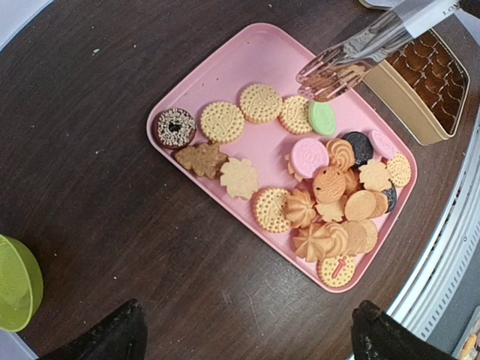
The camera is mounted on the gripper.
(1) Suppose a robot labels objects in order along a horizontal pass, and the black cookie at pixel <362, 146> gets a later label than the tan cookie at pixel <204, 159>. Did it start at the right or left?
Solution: Left
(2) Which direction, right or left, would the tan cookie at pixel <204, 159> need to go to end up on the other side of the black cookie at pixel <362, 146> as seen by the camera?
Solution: Right
